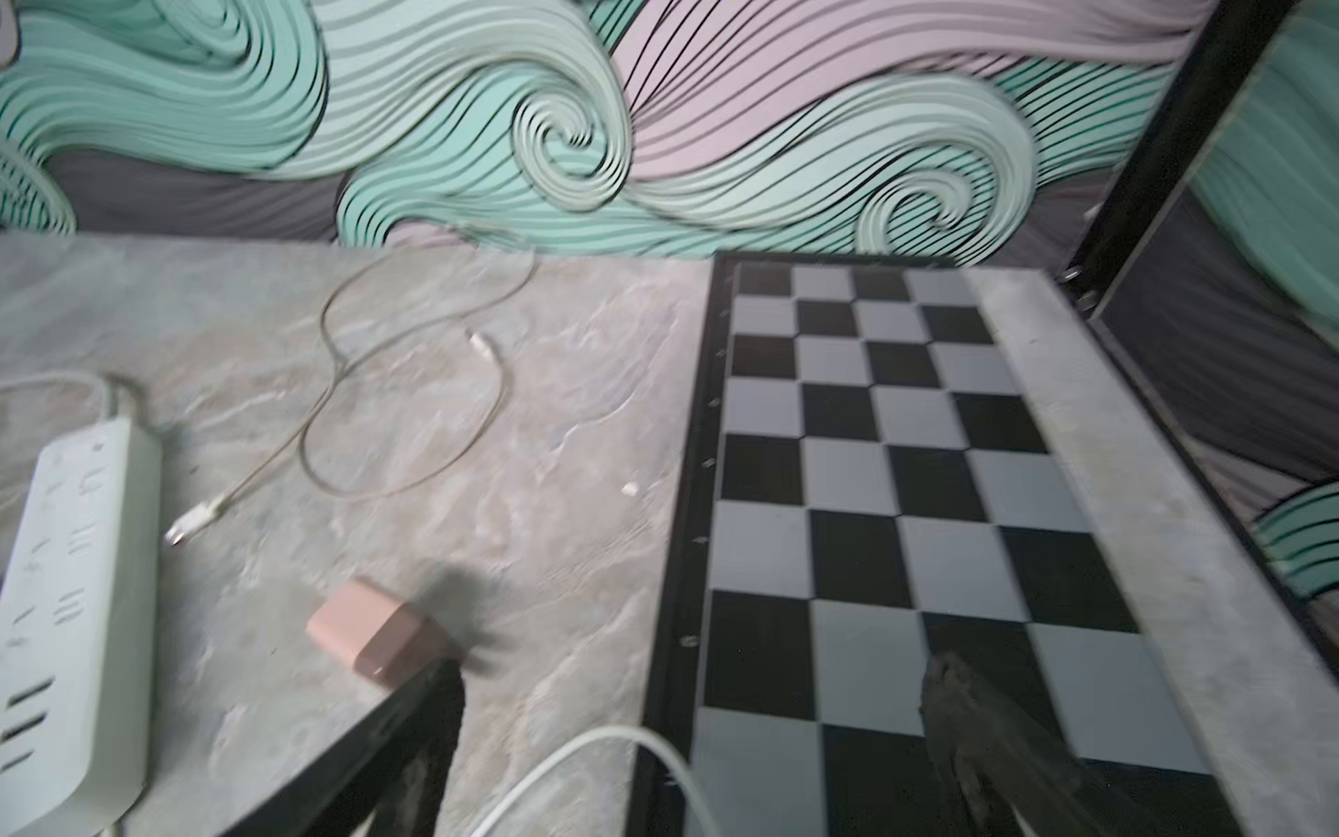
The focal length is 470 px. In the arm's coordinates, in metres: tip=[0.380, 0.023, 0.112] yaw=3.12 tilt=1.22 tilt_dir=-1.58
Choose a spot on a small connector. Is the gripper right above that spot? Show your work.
Small connector: pixel (202, 513)
Spot straight below the gripper: (692, 756)
Error right in the picture ≈ -0.267 m
Error up in the picture ≈ 0.107 m
Picture right, in the arm's axes = (cos(yaw), sin(yaw)) = (cos(3.12), sin(3.12)) = (-1.000, 0.022)
Picture up, in the arm's axes = (-sin(yaw), cos(yaw)) = (-0.022, -1.000)
Move = error right × picture right + error up × picture up = -0.267 × (-1.000, 0.022) + 0.107 × (-0.022, -1.000) = (0.265, -0.113) m
Goal = tip + move = (0.380, 0.023) + (0.265, -0.113) = (0.645, -0.090) m
Distance to move = √(0.265² + (-0.113)²) = 0.288 m
Lined up (within 0.02 m)? 0.288 ≥ 0.02, so no
